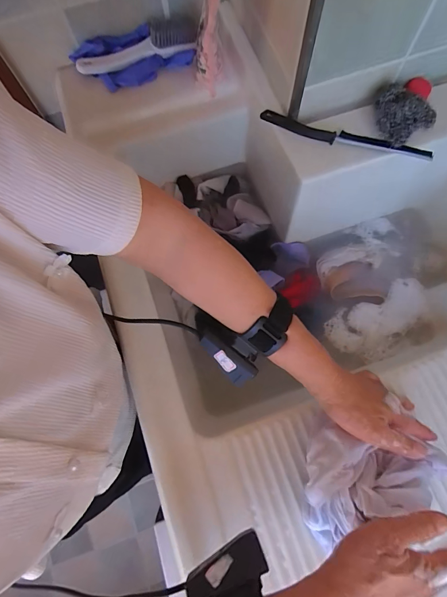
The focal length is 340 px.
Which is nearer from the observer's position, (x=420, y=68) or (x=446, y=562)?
(x=446, y=562)

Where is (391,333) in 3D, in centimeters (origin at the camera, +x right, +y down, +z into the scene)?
(25.6, 5.4, 51.4)

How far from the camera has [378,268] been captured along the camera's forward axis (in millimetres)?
548

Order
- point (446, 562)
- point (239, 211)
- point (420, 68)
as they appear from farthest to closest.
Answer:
1. point (239, 211)
2. point (420, 68)
3. point (446, 562)

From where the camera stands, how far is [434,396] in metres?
0.431

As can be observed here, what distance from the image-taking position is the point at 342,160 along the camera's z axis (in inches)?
16.92

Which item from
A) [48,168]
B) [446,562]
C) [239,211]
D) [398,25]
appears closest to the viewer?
[48,168]

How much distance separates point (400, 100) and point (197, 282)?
347 mm

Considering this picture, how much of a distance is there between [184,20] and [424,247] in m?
0.493

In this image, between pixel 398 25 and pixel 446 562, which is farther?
pixel 398 25

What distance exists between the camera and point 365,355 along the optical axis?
511 millimetres

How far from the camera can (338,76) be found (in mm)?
399

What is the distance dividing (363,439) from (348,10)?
419mm

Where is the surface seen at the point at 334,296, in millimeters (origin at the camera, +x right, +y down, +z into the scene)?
(179, -3, 545)

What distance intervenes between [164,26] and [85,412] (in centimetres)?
51.1

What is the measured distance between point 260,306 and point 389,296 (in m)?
0.321

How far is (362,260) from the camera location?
21.77 inches

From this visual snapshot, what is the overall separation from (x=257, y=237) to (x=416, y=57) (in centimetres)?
30.5

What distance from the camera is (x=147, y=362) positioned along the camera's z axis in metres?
0.412

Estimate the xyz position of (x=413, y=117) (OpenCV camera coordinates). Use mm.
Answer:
(233, -222, 414)

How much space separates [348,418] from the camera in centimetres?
32.0

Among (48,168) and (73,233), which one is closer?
(48,168)

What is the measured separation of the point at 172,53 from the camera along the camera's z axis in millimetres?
491
